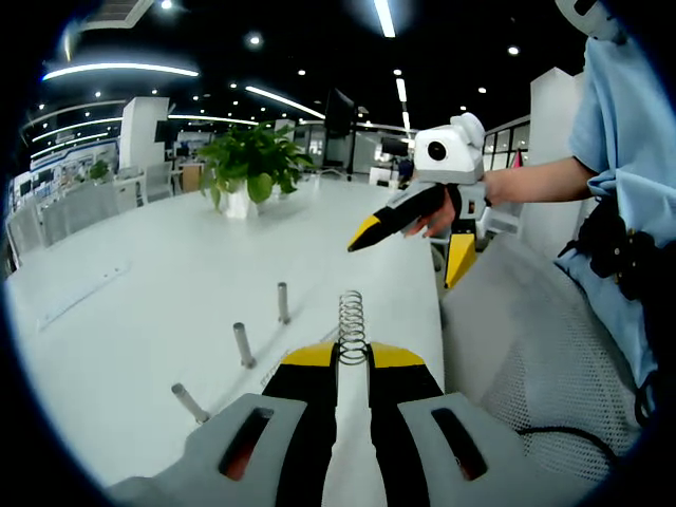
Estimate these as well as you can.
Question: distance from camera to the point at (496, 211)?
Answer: Approx. 189.7 centimeters.

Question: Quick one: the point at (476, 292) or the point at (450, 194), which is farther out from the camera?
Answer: The point at (476, 292).

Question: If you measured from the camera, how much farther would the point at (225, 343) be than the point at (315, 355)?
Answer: Approx. 12.7 centimeters.

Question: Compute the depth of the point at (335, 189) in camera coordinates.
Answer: Approx. 129.4 centimeters.

